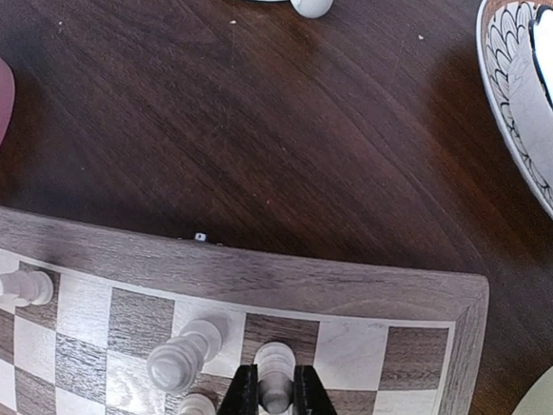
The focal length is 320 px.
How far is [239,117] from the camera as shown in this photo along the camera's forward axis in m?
0.17

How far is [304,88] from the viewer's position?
0.17 m

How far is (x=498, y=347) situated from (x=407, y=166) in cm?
12.2

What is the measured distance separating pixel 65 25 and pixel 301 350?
27.2 cm

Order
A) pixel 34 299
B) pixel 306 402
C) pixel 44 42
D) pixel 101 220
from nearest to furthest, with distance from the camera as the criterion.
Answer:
pixel 306 402
pixel 34 299
pixel 101 220
pixel 44 42

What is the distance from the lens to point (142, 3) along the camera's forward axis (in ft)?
0.61

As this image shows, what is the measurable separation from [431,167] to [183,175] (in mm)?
135

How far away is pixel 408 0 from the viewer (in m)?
0.19

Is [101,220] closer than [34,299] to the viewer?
No

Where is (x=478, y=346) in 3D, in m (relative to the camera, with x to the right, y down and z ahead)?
(0.097, 0.066, 0.124)

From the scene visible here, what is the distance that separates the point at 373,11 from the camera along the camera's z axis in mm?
184

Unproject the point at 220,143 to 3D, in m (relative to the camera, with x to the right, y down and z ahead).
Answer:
(-0.030, -0.034, 0.167)

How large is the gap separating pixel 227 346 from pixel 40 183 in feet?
0.49

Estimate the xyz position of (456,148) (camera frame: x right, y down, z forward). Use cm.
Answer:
(10.5, -3.5, 16.7)

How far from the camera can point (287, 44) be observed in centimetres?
17.8

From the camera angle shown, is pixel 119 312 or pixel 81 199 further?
pixel 81 199

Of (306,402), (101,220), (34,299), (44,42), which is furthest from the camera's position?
(44,42)

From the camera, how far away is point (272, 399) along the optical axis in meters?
0.08

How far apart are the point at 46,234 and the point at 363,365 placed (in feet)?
0.53

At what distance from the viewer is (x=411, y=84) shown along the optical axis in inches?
6.85

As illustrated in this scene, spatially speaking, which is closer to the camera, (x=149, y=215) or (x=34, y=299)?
(x=34, y=299)

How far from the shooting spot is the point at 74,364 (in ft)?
0.40

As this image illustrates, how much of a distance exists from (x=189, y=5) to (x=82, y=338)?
0.21 meters
